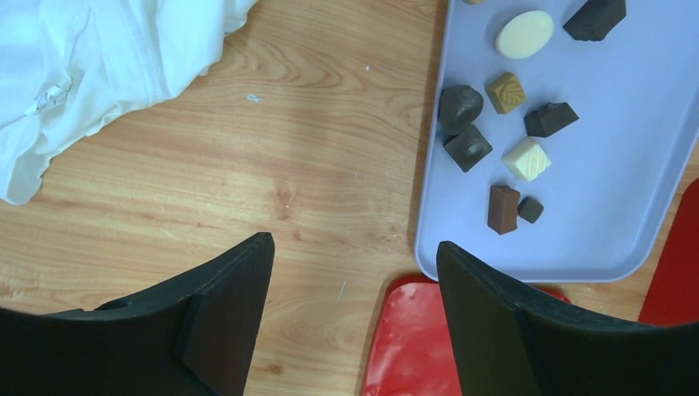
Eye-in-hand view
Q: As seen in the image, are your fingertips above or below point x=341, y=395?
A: above
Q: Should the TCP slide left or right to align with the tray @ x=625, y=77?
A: right
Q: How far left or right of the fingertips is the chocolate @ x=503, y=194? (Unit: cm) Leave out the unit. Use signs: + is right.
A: 11.3
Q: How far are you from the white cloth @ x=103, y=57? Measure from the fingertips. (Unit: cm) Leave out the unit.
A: 16.1
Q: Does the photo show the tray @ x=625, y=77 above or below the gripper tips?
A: above
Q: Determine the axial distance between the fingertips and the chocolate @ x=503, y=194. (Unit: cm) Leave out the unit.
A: 10.2
